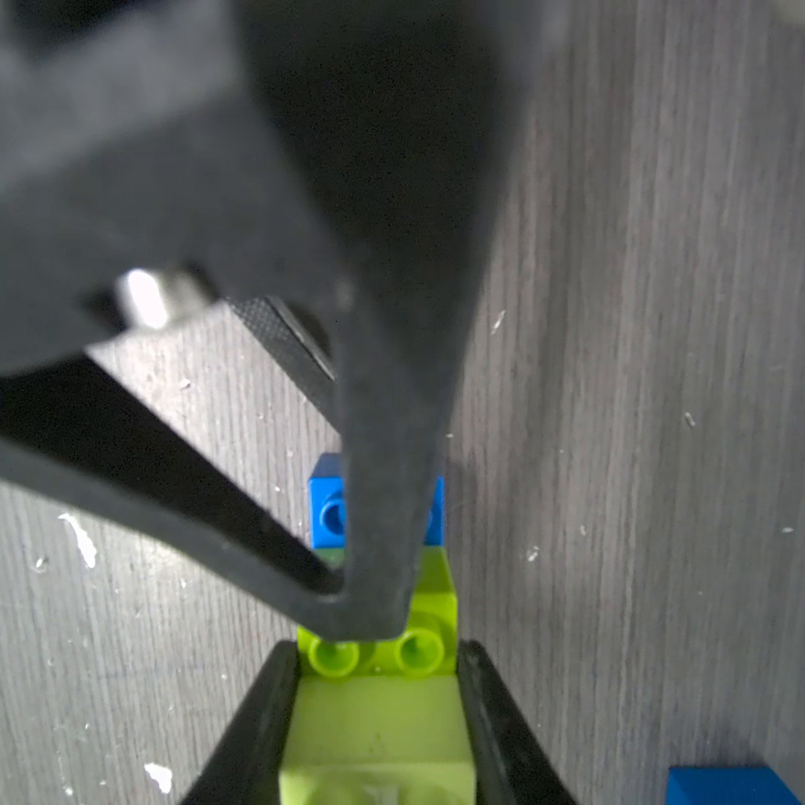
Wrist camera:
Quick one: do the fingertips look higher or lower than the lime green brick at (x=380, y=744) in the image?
higher
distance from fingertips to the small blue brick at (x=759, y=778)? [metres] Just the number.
0.127
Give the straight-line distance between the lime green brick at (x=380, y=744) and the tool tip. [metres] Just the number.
0.020
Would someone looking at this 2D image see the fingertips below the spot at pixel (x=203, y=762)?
no
